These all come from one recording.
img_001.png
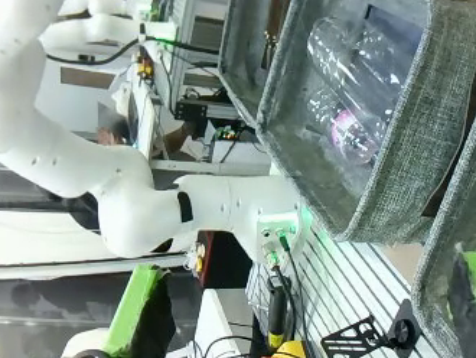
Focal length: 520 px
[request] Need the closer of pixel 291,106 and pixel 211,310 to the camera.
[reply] pixel 291,106
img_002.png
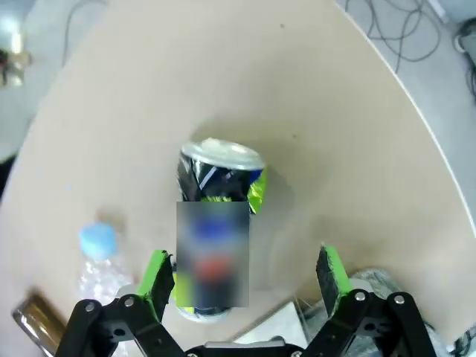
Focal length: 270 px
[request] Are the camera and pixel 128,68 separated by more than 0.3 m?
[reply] nope
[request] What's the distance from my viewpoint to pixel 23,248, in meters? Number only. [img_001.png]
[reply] 3.76
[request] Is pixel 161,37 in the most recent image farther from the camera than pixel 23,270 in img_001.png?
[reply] nope
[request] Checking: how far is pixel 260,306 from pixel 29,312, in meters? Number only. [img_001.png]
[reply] 2.84
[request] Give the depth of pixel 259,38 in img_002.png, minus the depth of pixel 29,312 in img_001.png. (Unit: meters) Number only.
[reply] -3.29
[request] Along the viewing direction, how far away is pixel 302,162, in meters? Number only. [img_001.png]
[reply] 0.58
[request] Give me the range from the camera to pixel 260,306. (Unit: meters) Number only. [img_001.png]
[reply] 1.18
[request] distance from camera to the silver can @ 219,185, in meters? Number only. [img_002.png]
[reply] 0.16
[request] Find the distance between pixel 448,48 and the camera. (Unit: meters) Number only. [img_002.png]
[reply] 0.84
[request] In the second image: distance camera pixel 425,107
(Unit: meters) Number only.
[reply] 0.94
